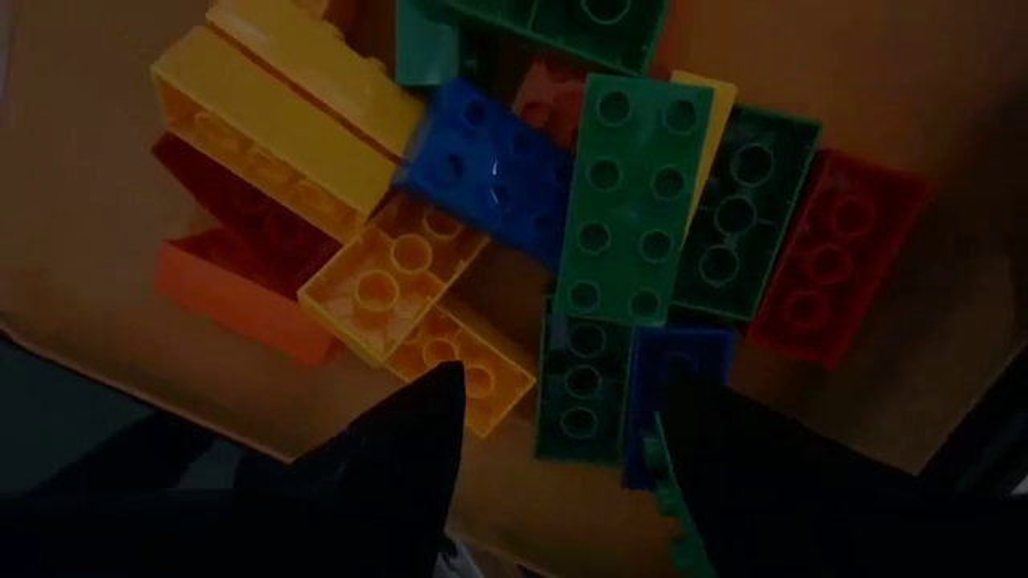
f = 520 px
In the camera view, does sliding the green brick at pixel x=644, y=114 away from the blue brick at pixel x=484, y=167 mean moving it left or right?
right
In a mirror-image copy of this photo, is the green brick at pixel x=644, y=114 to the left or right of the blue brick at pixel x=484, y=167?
left
